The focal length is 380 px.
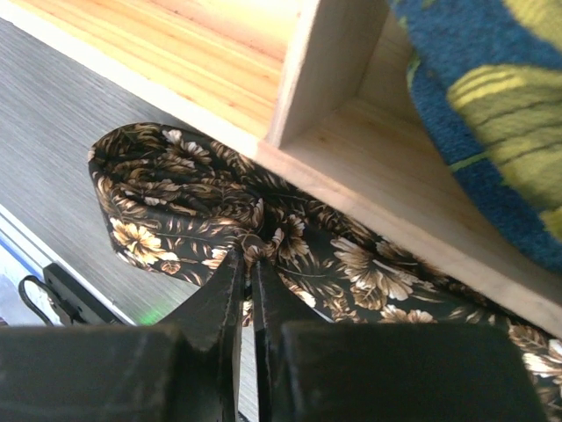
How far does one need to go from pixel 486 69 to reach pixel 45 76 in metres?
0.226

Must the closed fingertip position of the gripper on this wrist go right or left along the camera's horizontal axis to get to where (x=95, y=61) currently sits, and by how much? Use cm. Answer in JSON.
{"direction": "left", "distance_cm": 3.6}

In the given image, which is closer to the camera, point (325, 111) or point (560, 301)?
point (560, 301)

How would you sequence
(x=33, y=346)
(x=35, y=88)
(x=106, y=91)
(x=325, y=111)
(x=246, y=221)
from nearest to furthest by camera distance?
(x=33, y=346)
(x=325, y=111)
(x=246, y=221)
(x=106, y=91)
(x=35, y=88)

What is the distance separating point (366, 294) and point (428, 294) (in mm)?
21

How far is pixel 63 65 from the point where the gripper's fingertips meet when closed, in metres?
0.140

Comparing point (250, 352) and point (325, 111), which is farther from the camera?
point (250, 352)

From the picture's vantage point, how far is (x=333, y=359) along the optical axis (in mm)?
32

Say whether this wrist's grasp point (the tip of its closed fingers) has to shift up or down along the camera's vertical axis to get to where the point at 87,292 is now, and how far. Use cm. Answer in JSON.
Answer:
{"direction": "down", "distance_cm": 4.8}

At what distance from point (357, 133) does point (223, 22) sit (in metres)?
0.064

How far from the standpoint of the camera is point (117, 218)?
0.458 feet

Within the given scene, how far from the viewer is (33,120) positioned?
22.6 cm

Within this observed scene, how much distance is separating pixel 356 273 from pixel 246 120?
0.071 meters

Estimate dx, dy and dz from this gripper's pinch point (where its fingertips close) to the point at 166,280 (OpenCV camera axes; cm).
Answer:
(-5.8, 2.3, 8.2)

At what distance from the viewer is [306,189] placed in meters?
0.080

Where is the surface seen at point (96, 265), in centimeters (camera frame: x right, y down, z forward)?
(-13.9, 4.1, 27.6)

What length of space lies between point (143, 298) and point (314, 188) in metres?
0.218

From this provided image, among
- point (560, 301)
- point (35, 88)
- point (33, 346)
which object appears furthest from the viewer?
point (35, 88)

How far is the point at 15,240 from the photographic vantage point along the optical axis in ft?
1.145

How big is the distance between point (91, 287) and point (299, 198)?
9.47 inches

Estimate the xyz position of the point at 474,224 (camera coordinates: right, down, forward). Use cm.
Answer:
(3.7, 0.3, 7.6)

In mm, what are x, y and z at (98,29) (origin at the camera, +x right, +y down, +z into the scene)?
(-51, -51, 104)

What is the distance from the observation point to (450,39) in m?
0.041

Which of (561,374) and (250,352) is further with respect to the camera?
(250,352)

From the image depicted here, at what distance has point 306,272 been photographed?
0.464ft

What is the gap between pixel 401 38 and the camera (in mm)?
100

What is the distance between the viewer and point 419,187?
81mm
